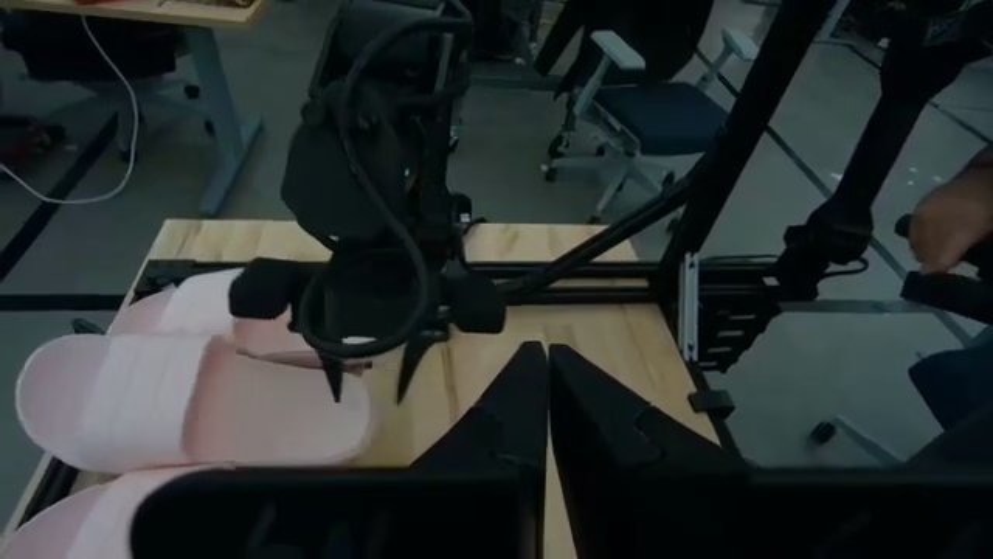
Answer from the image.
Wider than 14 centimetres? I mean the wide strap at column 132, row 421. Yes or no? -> No
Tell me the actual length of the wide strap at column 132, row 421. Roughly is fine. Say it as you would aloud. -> Ten centimetres
